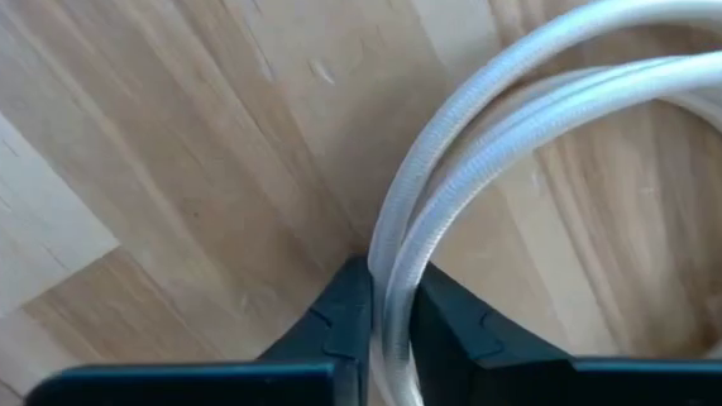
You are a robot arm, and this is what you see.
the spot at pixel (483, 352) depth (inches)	2.4
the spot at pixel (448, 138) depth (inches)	3.5
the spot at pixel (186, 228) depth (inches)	3.8
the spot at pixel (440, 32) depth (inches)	3.6
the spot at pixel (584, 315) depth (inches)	5.1
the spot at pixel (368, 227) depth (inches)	4.1
